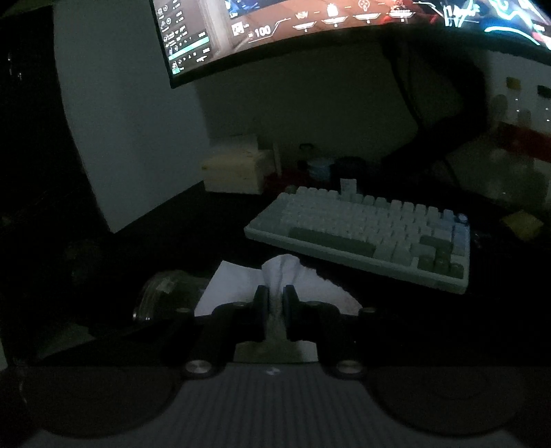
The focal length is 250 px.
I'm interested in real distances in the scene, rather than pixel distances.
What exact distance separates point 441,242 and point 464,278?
0.059 m

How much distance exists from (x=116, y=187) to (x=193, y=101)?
0.615 metres

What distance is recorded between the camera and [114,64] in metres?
0.721

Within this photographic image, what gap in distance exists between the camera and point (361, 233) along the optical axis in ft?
1.029

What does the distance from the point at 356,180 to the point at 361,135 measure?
13.3cm

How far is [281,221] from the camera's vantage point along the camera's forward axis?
1.222 ft

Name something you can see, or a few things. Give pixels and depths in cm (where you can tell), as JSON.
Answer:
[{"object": "pale keyboard", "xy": [371, 231], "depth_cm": 31.1}, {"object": "white tissue", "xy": [238, 286]}, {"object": "lit monitor", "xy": [310, 24], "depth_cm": 20.5}]

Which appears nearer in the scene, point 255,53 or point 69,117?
point 255,53

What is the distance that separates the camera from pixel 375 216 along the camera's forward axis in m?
0.331

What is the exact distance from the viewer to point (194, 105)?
27.30 inches

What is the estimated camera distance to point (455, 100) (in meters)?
0.333

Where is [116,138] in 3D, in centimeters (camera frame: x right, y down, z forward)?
(-66.3, -38.3, 88.5)

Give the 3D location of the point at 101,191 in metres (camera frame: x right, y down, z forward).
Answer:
(-0.841, -0.183, 1.041)

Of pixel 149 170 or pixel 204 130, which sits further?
pixel 149 170

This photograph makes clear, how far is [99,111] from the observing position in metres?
0.822

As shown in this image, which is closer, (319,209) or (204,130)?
(319,209)

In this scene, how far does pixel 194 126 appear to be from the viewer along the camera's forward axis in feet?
2.410

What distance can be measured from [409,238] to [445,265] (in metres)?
0.059
